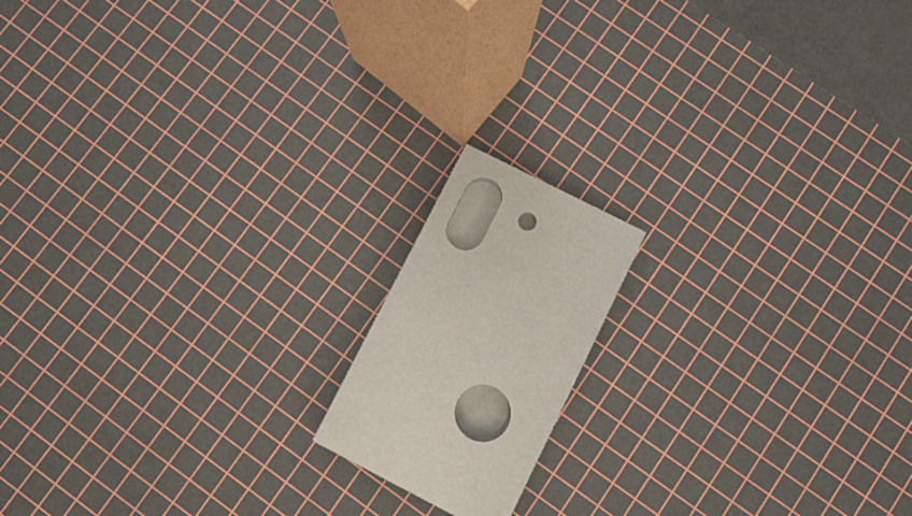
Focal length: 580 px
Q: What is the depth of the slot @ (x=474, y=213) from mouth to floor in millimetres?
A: about 9 mm
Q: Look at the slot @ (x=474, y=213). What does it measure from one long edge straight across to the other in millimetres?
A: about 23 mm
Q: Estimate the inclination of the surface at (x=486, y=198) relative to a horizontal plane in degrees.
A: about 0 deg
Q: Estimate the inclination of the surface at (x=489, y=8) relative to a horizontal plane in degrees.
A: about 90 deg
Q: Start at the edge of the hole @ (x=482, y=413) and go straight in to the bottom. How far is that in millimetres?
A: about 18 mm
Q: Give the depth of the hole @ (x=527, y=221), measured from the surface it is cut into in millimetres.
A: about 11 mm
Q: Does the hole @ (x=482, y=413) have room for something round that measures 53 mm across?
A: no
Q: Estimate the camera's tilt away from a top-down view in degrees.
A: about 6 deg
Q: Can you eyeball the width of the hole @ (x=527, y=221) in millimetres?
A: about 11 mm
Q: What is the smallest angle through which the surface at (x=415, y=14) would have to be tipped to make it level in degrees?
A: about 90 deg
